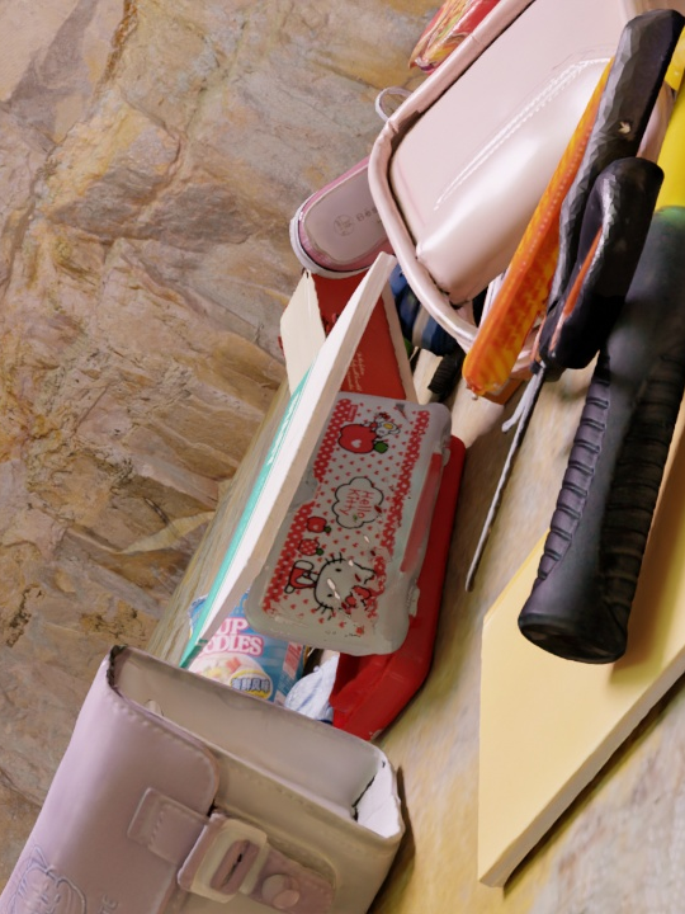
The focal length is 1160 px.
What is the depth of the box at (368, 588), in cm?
63.6
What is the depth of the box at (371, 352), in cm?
82.1
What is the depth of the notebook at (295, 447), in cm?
63.0
